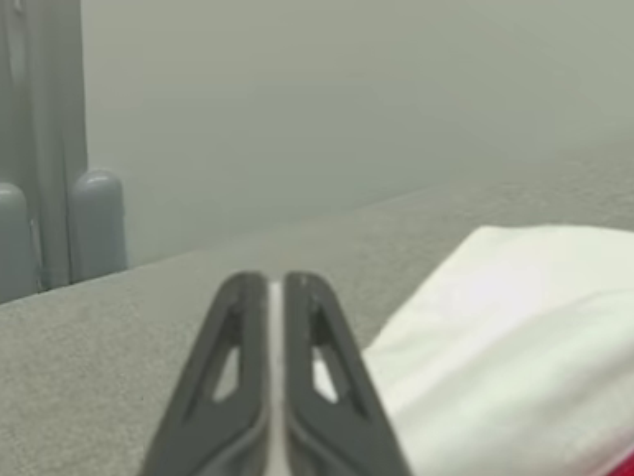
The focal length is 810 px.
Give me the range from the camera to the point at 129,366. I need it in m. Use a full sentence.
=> In camera coordinates, the point at 129,366 has a depth of 0.272 m.
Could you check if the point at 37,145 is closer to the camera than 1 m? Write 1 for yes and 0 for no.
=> 1
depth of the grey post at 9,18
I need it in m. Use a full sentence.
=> The z-distance from the camera to the grey post at 9,18 is 0.506 m.
